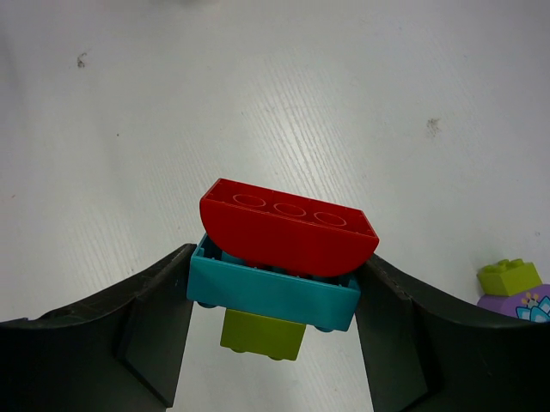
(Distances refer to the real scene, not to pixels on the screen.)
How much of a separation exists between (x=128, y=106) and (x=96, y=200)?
0.095m

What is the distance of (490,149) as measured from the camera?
0.329 m

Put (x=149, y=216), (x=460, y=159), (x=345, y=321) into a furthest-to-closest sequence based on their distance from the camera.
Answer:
(x=460, y=159)
(x=149, y=216)
(x=345, y=321)

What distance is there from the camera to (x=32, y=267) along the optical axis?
0.965 ft

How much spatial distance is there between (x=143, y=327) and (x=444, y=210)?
0.301 metres

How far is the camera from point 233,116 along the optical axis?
328mm

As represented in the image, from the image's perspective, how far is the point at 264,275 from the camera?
124 millimetres

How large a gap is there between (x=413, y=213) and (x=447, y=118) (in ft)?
0.344

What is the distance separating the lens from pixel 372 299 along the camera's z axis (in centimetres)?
10.8

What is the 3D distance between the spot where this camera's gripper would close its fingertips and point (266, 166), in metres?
0.179

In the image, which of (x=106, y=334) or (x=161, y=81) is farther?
(x=161, y=81)

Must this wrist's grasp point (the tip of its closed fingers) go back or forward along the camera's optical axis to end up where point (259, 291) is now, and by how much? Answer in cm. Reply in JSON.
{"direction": "back", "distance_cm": 2.3}

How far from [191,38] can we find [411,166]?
0.255m

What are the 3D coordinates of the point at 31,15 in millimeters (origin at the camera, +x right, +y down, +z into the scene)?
(-247, -195, 344)

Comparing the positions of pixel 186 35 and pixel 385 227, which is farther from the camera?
pixel 186 35

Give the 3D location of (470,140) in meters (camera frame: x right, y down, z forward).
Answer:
(0.196, -0.063, 0.331)

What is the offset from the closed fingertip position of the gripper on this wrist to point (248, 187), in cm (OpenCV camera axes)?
(-0.9, -2.8, -1.1)

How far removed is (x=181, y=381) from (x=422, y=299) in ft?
0.845

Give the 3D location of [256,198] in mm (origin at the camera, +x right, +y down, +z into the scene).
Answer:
(-6, -2, 131)

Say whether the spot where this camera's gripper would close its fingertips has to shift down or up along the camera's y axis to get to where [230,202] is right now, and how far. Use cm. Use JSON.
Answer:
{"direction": "up", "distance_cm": 2.2}

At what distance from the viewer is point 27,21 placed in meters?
0.342

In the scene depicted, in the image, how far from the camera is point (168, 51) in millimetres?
340

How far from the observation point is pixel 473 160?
12.86 inches

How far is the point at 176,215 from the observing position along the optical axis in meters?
0.307

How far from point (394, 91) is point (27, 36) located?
375mm

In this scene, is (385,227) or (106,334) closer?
(106,334)

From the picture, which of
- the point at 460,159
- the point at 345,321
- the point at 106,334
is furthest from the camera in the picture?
the point at 460,159
